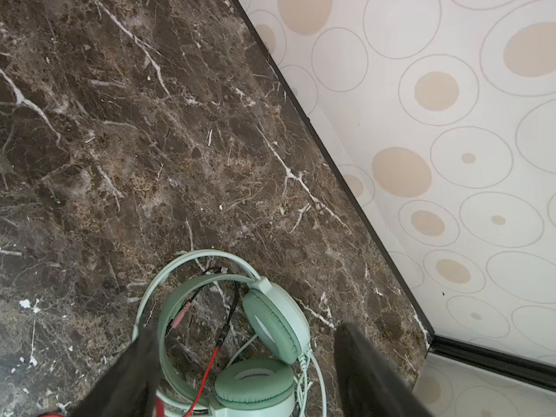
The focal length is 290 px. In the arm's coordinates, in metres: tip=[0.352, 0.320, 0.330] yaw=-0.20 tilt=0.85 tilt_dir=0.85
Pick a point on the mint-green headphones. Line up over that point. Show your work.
Mint-green headphones: pixel (256, 396)
Where the gripper would land: (120, 275)
Error right in the picture ~ 0.143 m
Error up in the picture ~ -0.122 m
Picture right, in the arm's axes = (cos(yaw), sin(yaw)) = (cos(-0.20), sin(-0.20)) = (0.980, -0.199)
Picture up, in the arm's axes = (-sin(yaw), cos(yaw)) = (0.199, 0.980)
Move = error right * picture right + error up * picture up = 0.143 * (0.980, -0.199) + (-0.122) * (0.199, 0.980) = (0.116, -0.148) m
New position = tip + move = (0.352, 0.320) + (0.116, -0.148) = (0.468, 0.172) m
Length of the move = sqrt(0.116**2 + (-0.148)**2) = 0.188 m
Lined up to begin with (within 0.02 m)? 0.188 >= 0.02, so no
